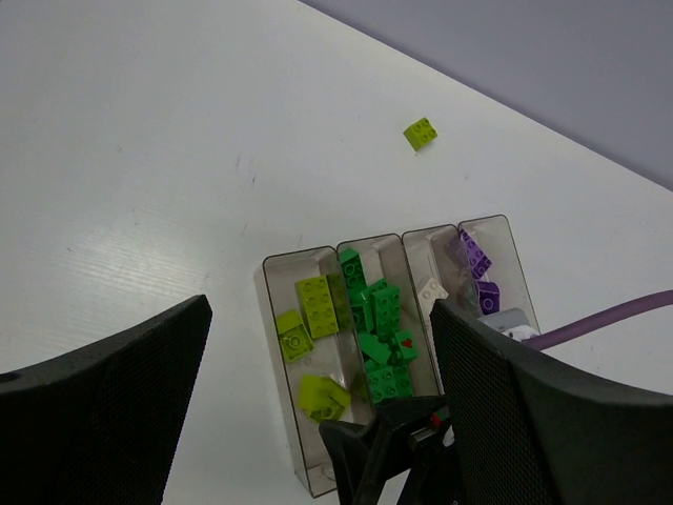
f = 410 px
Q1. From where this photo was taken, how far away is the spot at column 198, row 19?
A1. 19.2 inches

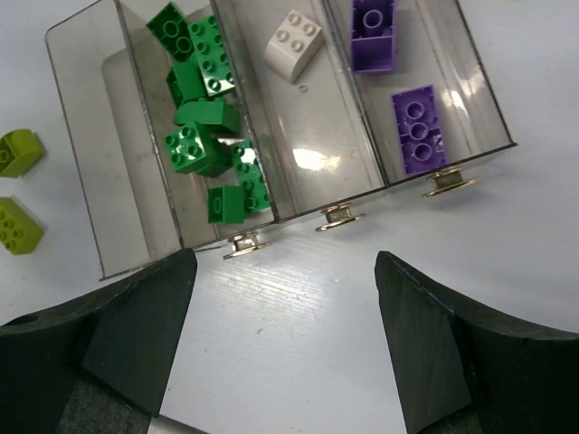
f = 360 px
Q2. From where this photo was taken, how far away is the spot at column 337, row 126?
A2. 11.9 inches

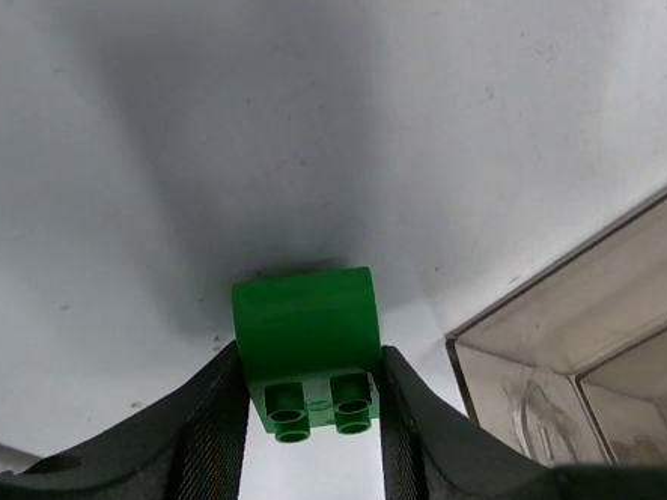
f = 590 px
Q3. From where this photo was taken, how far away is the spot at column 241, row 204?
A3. 4.7 inches

